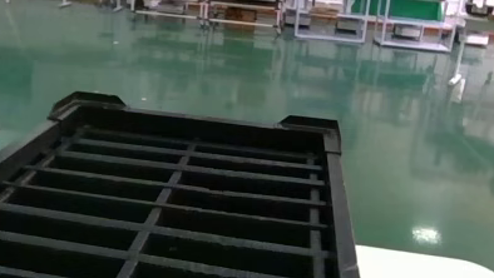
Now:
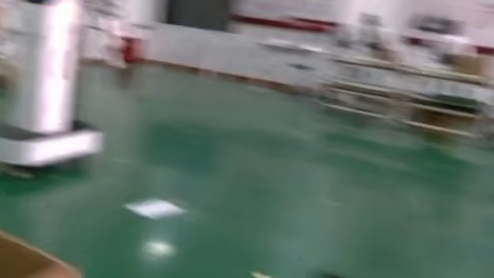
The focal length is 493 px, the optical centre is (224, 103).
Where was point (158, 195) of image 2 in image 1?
out of view
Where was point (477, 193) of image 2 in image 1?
[272, 74]
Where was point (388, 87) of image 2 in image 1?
out of view
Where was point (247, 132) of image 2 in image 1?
[57, 45]
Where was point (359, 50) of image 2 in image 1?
out of view
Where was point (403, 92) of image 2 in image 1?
out of view
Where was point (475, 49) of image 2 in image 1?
out of view
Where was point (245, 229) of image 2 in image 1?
hidden
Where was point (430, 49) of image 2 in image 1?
out of view
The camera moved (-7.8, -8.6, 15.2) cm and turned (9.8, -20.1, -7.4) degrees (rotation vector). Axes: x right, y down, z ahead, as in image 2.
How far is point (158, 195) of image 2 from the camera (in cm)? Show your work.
Same point in image 1: out of view, so can't triangulate
Depth ≈ 300.7 cm
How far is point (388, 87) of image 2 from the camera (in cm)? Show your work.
Same point in image 1: out of view, so can't triangulate
Depth ≈ 601.5 cm
